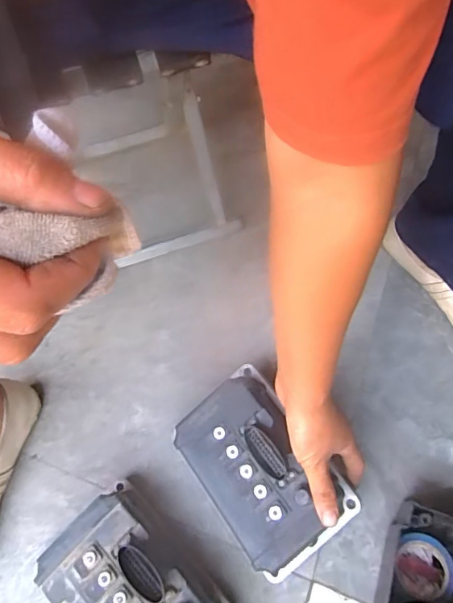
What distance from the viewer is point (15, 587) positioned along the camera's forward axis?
54.5cm

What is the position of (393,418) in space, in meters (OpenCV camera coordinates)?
(0.201, 0.137, 0.583)

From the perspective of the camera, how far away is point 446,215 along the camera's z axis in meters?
0.487

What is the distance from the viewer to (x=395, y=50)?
0.202m

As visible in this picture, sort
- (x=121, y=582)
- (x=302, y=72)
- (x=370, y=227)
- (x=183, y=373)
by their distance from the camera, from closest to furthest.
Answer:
(x=302, y=72), (x=370, y=227), (x=121, y=582), (x=183, y=373)

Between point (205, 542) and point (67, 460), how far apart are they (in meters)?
0.188

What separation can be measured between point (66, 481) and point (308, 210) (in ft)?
1.497

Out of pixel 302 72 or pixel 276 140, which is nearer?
pixel 302 72

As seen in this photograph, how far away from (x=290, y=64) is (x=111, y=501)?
17.96 inches

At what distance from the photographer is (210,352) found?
0.639m

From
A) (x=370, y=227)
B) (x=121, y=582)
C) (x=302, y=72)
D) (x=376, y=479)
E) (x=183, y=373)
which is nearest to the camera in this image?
(x=302, y=72)

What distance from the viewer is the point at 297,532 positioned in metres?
0.468

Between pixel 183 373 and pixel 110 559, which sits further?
pixel 183 373

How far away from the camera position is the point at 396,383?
0.609 metres

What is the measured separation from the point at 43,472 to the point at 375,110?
549 millimetres

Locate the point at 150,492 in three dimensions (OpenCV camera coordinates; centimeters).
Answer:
(-8.6, 21.4, 56.8)

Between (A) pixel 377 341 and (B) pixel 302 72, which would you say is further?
(A) pixel 377 341

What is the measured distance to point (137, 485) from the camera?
1.860 ft

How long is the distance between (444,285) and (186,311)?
337mm

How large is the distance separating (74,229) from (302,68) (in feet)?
0.436

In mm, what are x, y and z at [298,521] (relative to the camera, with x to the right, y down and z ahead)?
(68, 204, 469)

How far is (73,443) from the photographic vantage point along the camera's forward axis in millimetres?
599

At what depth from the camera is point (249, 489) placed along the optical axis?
490 mm
